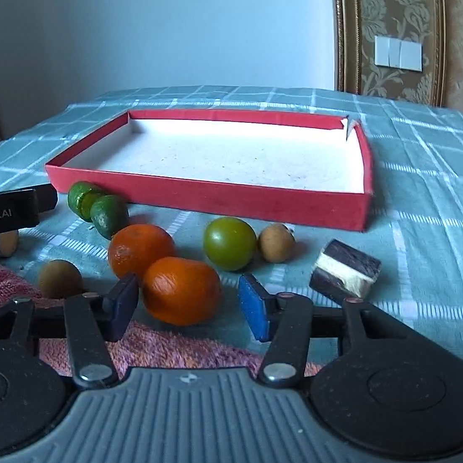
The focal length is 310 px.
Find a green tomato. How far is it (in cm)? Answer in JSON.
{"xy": [229, 243], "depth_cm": 19.1}
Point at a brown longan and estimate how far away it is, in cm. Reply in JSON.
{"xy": [276, 243], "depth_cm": 19.6}
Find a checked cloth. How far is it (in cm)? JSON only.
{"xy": [442, 198], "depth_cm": 24.0}
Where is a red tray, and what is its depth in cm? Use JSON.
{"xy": [213, 198], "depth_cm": 25.0}
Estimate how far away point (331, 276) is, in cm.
15.6
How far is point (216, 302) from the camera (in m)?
0.157
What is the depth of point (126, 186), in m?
0.276
